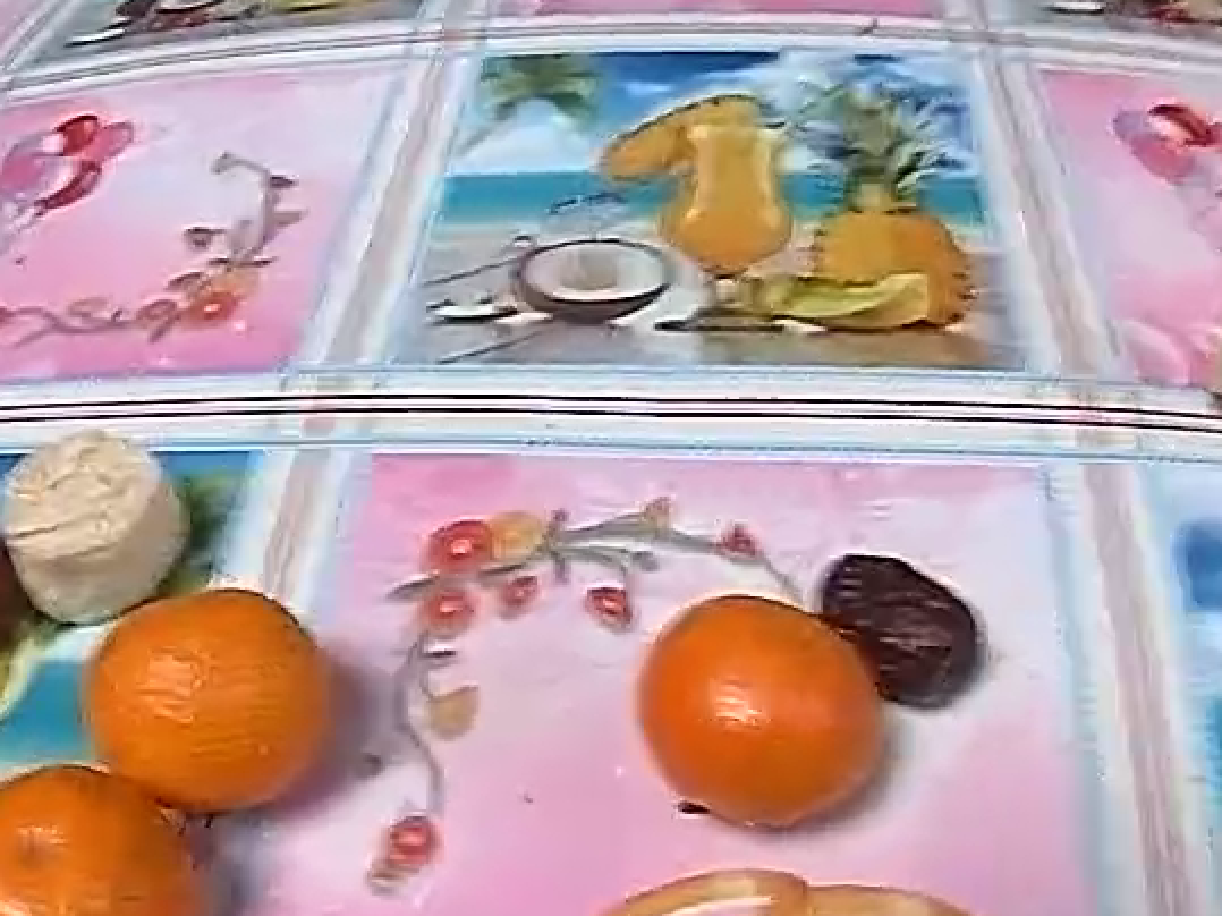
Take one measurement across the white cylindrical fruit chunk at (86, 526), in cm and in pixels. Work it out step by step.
Actual size ≈ 3.1 cm
Edges: (14, 563), (174, 483)
Size in the image = √((174 − 14)² + (563 − 483)²) = 179 px
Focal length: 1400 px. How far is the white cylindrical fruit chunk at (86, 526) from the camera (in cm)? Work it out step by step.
Depth = focal length × actual size ÷ size in the image = 1400 × 3.1 ÷ 179 = 24.2 cm
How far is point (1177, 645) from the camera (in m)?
0.204
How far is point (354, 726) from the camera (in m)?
0.222
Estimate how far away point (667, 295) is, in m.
0.277
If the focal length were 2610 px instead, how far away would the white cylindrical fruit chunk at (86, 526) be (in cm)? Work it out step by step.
Depth = focal length × actual size ÷ size in the image = 2610 × 3.1 ÷ 179 = 45.2 cm
